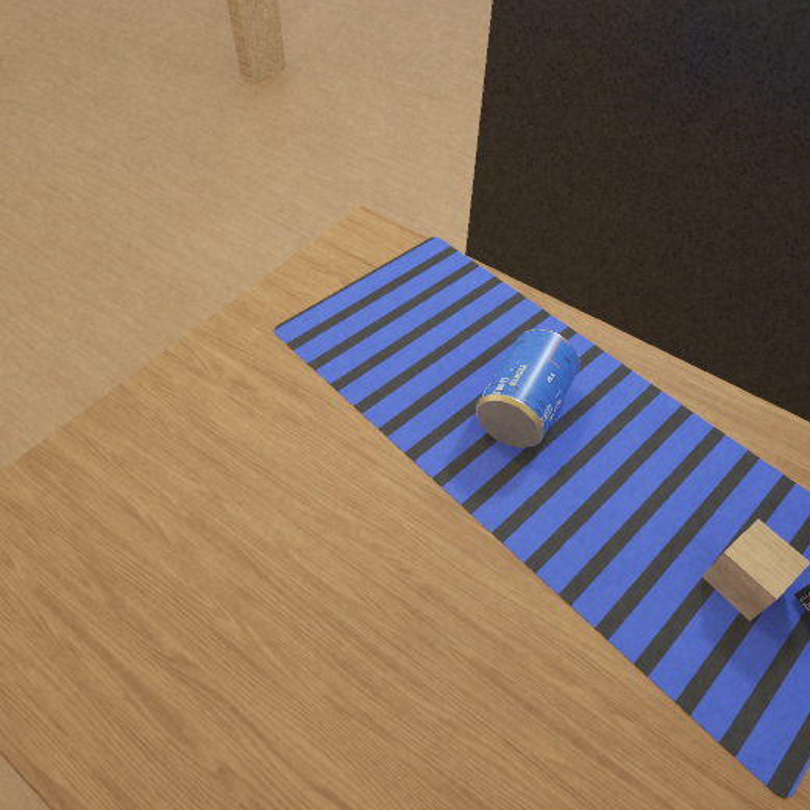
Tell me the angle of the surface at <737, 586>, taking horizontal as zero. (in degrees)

~90°.

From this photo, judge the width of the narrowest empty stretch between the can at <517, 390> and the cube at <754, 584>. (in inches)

~7 inches.

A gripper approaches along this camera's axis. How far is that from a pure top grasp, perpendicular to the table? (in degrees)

~37°.

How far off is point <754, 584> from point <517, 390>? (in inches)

~10 inches.

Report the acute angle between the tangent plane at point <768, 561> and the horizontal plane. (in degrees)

~0°.

